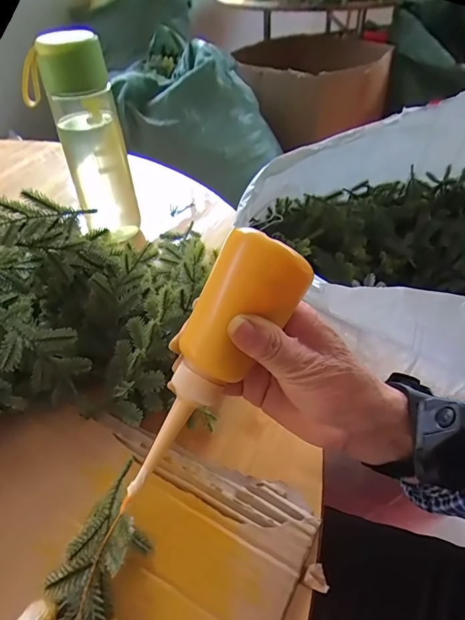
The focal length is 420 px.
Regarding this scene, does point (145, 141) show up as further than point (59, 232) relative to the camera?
Yes

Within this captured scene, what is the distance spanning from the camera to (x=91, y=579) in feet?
0.794

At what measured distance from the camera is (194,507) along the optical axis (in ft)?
0.940

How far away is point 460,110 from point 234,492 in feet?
2.109

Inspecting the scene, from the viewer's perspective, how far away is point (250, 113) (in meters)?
1.298

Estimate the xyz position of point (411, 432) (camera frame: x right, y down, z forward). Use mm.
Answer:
(107, 73, 248)

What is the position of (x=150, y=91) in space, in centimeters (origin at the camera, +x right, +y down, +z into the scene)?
(-23.0, -61.6, 116.9)

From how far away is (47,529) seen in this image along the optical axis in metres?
0.275

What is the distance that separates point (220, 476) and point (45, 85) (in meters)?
0.410

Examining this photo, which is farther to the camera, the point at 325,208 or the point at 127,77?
the point at 127,77

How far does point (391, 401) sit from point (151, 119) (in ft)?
3.694

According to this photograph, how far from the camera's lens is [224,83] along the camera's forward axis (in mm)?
1218

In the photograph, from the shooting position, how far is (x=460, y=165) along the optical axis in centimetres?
80.3

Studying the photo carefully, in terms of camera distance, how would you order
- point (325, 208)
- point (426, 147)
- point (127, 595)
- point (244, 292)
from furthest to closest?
point (426, 147) > point (325, 208) > point (127, 595) > point (244, 292)

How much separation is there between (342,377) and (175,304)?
14.7cm

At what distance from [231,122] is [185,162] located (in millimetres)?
195

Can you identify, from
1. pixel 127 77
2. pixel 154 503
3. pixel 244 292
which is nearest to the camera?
pixel 244 292

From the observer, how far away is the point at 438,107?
0.593m

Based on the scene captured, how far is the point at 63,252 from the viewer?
0.364 meters

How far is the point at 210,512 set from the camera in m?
0.285

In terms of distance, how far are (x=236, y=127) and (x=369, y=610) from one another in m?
1.238

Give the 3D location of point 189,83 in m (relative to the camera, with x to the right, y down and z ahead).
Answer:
(-0.121, -0.638, 1.167)

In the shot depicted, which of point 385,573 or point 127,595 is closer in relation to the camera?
point 127,595
